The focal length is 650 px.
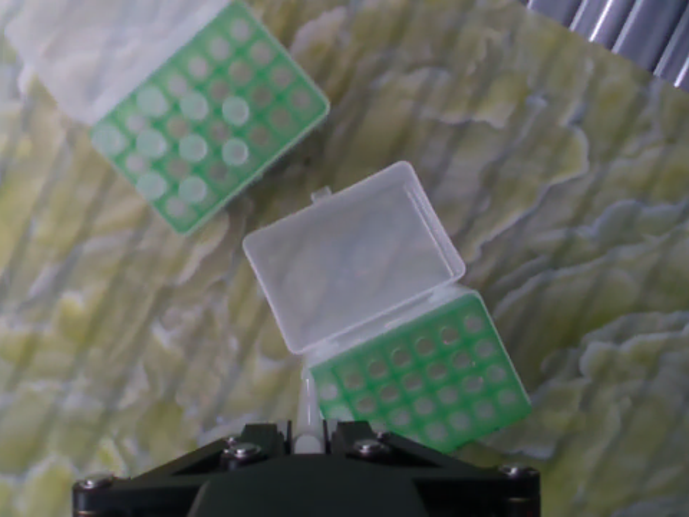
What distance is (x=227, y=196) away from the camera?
387 mm

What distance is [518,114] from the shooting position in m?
0.526

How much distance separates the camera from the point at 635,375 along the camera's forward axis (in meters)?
0.560

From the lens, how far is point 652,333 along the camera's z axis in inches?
21.89

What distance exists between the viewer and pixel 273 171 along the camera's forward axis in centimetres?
51.9

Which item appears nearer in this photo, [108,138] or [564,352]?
[108,138]

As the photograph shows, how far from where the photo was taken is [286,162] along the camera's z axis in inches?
20.43

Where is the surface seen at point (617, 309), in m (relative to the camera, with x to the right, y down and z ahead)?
(0.227, 0.042, 0.551)

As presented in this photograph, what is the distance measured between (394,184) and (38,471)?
1.251 ft

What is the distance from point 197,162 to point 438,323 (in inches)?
6.99

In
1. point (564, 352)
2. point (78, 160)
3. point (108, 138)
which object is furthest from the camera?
point (564, 352)

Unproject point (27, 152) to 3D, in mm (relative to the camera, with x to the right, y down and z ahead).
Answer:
(-250, -83, 505)

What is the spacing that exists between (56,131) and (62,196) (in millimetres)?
51

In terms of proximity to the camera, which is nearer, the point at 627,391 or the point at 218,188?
the point at 218,188

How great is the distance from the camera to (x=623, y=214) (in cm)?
54.2

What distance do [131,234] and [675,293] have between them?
45.0 cm

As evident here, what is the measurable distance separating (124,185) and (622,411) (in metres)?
0.455

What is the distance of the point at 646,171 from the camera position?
0.539 m

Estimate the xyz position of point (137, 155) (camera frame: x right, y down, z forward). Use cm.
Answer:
(-12.2, -6.0, 37.7)

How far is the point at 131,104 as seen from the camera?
1.227ft

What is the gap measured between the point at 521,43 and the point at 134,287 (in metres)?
0.367

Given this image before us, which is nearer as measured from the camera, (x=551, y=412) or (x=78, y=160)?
(x=78, y=160)

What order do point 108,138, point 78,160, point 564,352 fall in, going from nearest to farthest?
point 108,138 → point 78,160 → point 564,352
